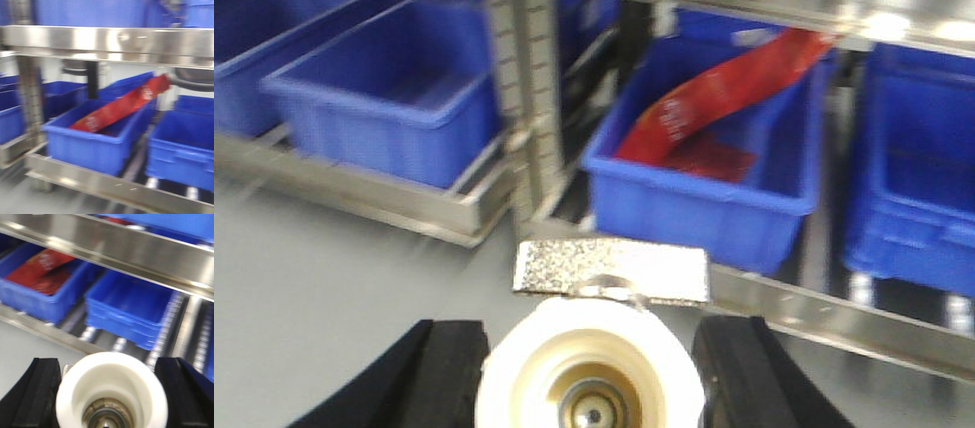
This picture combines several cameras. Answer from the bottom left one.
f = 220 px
Is distance camera to the surface at 207,220 smaller than 60 centimetres?
Answer:
Yes
Who is nearer to the camera, the surface at 3,346 or the surface at 161,397?
Answer:
surface at 161,397
Say whether the surface at 49,296 is located less than 40 centimetres from the camera that shot this.
Answer:
No
how much farther is the surface at 207,299 compared to the surface at 124,394
Report lengths in cm.
Answer:
34.7
